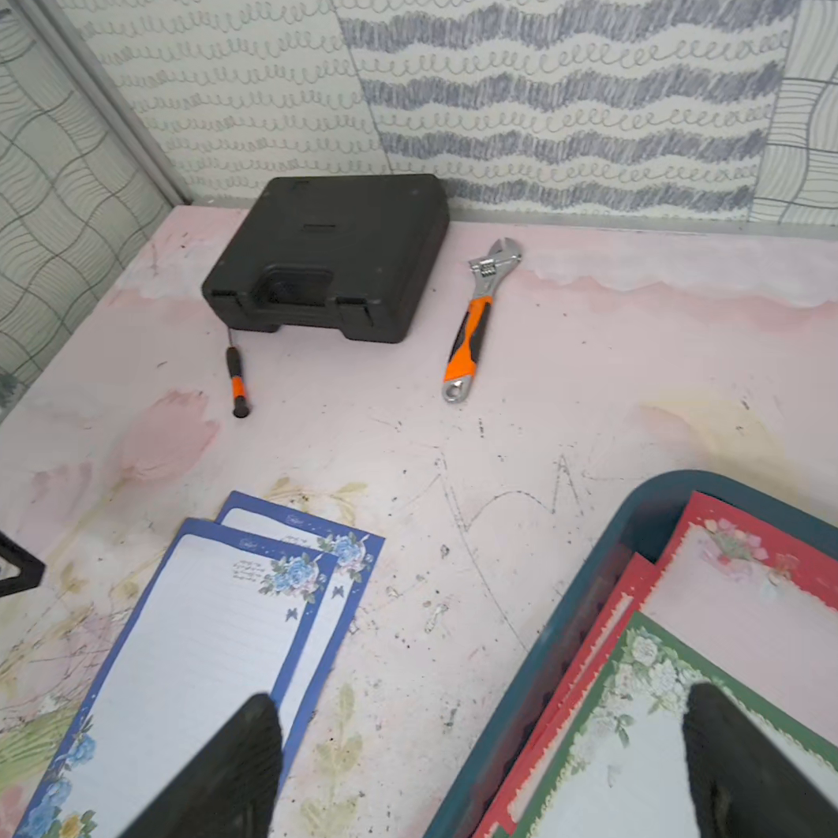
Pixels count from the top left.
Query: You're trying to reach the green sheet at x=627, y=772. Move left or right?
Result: right
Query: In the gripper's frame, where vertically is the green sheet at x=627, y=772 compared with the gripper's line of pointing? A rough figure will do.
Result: down by 234 mm
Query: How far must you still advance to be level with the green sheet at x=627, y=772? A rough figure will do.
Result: 135 mm
